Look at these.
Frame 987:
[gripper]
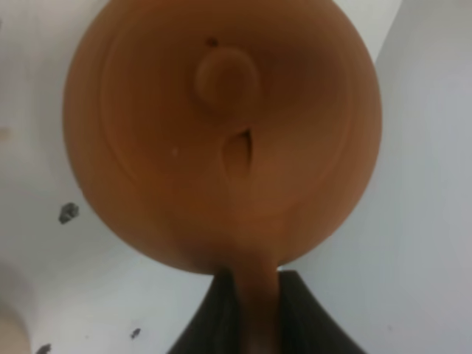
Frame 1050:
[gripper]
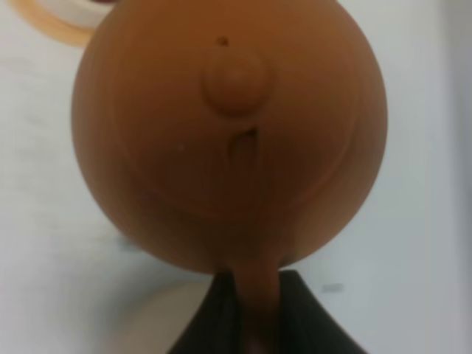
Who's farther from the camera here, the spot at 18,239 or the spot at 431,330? The spot at 431,330 is further.
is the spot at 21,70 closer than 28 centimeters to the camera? yes
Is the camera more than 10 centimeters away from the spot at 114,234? yes
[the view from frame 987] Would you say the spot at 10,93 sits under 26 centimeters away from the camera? yes
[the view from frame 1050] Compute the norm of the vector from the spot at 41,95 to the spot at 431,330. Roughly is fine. I'd say 40 centimeters.
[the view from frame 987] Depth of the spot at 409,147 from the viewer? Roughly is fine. It's about 45 centimeters away.
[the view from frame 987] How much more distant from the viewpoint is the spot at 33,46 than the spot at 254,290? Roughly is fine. It's 6 centimeters deeper.
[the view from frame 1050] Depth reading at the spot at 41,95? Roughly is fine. 22 centimeters or so.
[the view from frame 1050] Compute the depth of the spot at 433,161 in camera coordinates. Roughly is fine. The spot at 433,161 sits about 43 centimeters away.
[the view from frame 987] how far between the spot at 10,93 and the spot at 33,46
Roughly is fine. The distance is about 2 centimeters.
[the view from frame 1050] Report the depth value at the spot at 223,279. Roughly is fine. I'd estimate 11 centimeters.
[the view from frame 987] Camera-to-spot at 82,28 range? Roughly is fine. I'd estimate 18 centimeters.
